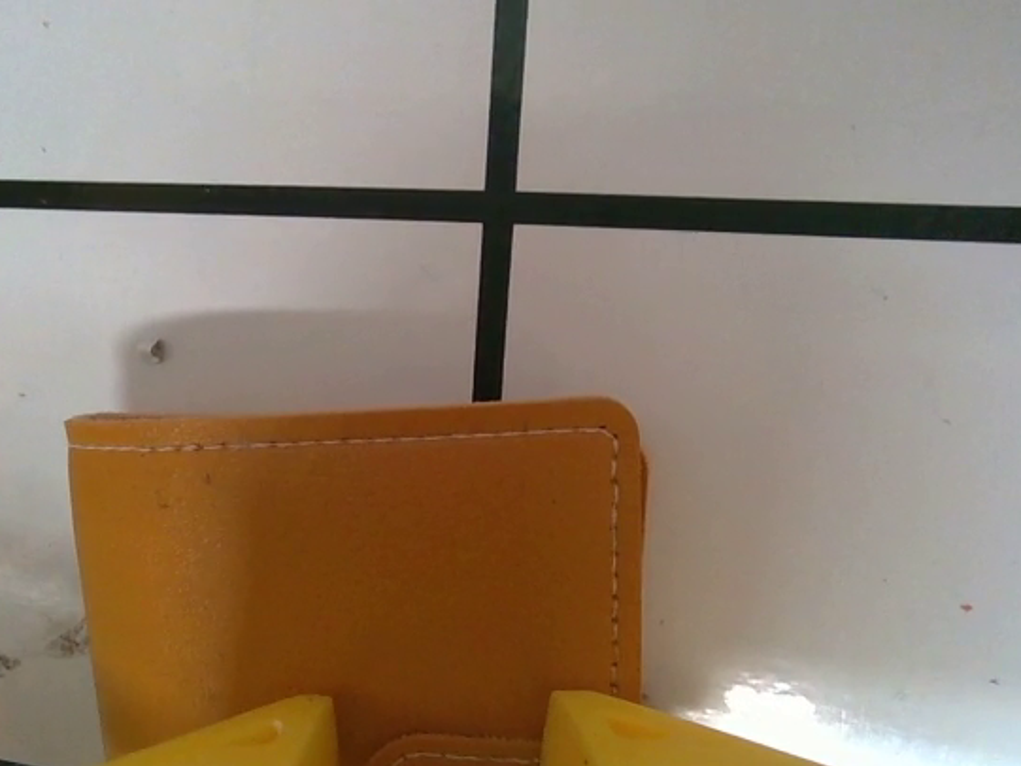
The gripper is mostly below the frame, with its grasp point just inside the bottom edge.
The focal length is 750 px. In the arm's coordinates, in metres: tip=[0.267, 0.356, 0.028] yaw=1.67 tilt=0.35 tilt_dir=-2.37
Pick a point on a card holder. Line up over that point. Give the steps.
Card holder: pixel (353, 563)
Going straight down, the gripper lands at: (444, 732)
Gap right in the image ~ -0.011 m
Gap up in the image ~ 0.021 m
Image right, in the arm's axes = (cos(yaw), sin(yaw)) = (cos(1.67), sin(1.67)) = (-0.099, 0.995)
Image up, in the arm's axes = (-sin(yaw), cos(yaw)) = (-0.995, -0.099)
Move = gap right * image right + gap up * image up = -0.011 * (-0.099, 0.995) + 0.021 * (-0.995, -0.099) = (-0.020, -0.013) m
Target = tip + move = (0.267, 0.356) + (-0.020, -0.013) = (0.247, 0.343) m
Length of the move = sqrt((-0.020)**2 + (-0.013)**2) = 0.024 m
Lined up before the move (within 0.02 m)? 0.024 >= 0.02, so no
